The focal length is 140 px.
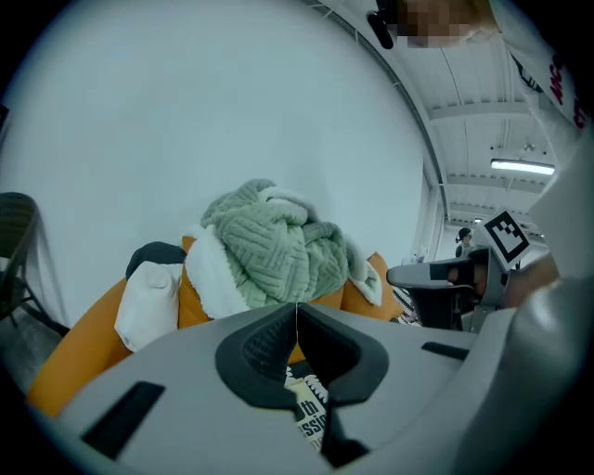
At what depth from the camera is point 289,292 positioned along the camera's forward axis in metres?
0.304

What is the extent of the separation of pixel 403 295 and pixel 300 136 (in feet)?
4.442

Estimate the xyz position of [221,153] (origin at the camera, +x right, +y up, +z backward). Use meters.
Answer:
(-0.255, 0.278, -0.407)

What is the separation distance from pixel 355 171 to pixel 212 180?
727mm

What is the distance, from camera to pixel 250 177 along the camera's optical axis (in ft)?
1.546

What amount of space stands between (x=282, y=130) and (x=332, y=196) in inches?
15.00

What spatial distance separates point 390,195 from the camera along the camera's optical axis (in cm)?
100.7

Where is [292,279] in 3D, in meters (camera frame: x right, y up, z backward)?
(-0.008, -0.099, -0.305)

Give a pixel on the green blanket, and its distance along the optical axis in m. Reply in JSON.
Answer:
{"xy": [277, 244], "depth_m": 0.276}

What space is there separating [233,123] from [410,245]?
204.9 centimetres

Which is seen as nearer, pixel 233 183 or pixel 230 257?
pixel 230 257

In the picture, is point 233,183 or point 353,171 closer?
point 233,183

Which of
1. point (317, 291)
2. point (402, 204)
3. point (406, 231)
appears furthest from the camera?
point (406, 231)

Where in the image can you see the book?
(311, 414)

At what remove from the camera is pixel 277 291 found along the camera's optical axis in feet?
0.953

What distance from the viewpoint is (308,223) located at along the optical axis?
0.415m

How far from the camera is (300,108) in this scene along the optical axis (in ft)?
1.685

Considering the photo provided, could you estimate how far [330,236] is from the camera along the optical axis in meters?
0.415

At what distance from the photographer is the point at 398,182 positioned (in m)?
1.074
